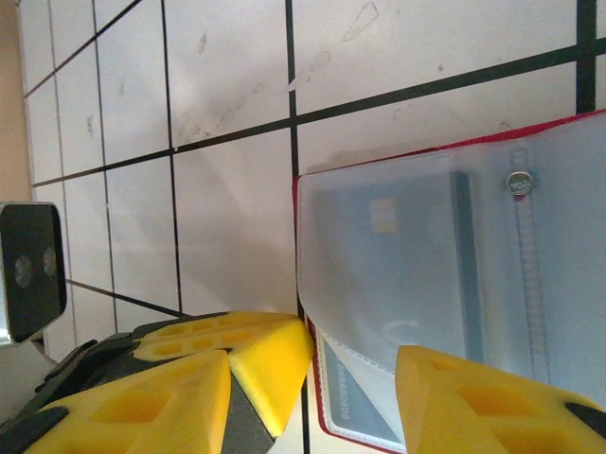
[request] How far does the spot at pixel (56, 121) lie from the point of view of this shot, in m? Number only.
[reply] 0.356
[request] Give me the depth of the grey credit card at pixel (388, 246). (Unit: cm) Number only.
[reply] 11.7
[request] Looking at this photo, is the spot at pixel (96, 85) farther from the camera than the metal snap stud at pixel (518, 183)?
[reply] yes
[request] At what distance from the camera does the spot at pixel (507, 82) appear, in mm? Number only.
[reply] 104
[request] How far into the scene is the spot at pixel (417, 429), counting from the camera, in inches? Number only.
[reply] 3.1
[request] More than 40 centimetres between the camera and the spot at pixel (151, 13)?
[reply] no
